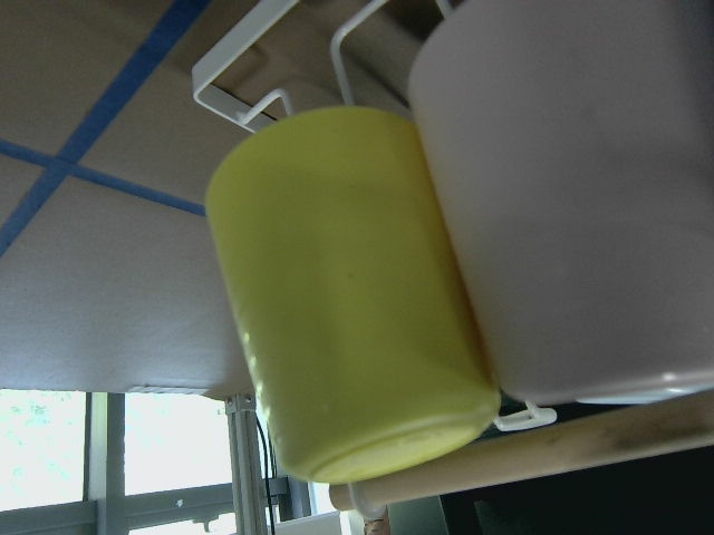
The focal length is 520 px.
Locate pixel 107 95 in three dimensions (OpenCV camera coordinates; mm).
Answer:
(-106, -72, 218)

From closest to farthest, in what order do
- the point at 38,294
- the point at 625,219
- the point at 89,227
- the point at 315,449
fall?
the point at 625,219, the point at 315,449, the point at 89,227, the point at 38,294

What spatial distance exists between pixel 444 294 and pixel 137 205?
233 millimetres

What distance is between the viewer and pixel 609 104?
0.09 m

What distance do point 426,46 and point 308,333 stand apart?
70 mm

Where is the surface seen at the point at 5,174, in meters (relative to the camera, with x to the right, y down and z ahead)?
(-0.172, -0.045, 0.251)

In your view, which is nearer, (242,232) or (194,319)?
(242,232)

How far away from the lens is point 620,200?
89mm

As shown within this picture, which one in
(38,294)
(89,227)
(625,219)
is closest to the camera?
(625,219)

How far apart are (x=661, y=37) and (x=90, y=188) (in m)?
0.27

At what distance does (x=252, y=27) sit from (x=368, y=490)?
0.18m

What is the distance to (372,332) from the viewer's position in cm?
10.9

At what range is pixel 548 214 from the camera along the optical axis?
0.309ft

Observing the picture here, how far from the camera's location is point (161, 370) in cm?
58.1

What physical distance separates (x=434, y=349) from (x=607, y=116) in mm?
55

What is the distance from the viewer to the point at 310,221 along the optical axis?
0.12 meters

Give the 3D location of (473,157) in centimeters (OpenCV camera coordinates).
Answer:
(2.4, -2.2, 10.6)

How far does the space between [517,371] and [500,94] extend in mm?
55

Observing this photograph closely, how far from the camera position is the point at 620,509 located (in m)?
0.51

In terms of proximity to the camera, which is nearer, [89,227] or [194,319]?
[89,227]

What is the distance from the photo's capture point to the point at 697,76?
0.291 ft

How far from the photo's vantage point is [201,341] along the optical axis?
0.52 metres
